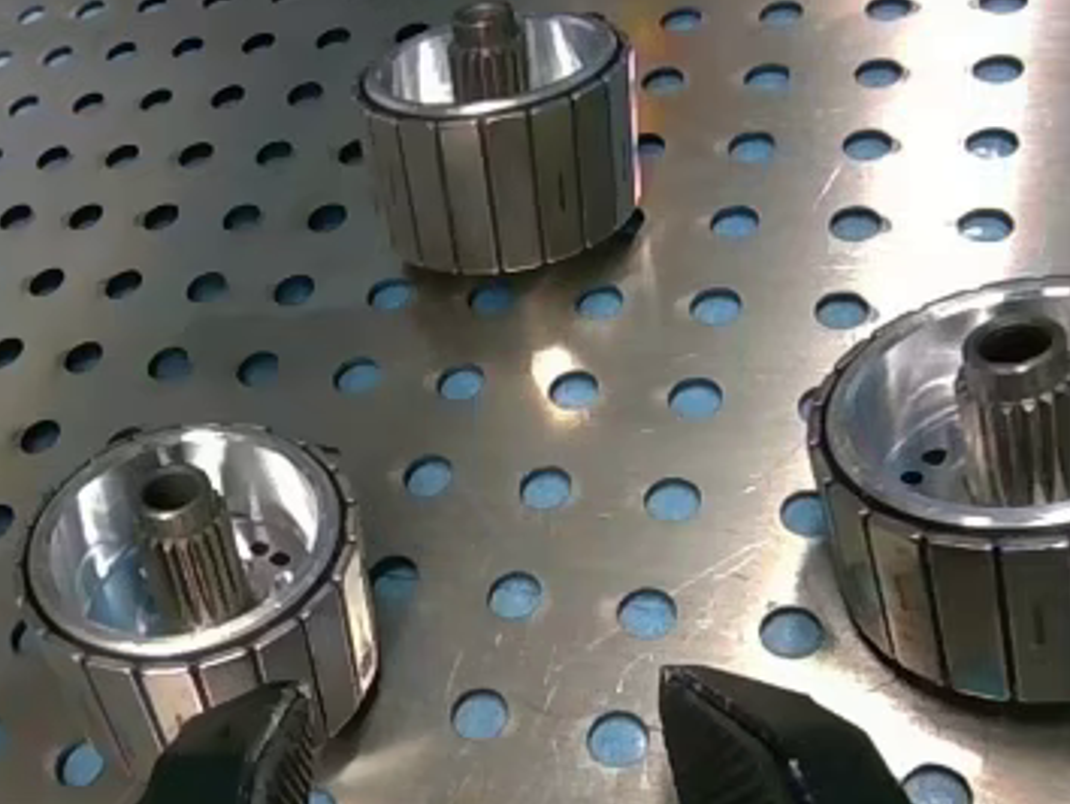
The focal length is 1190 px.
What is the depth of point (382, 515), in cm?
19.6
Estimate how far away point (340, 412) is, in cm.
21.2
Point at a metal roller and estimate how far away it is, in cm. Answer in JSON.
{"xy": [1044, 445], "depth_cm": 13.3}
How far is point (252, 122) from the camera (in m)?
0.276
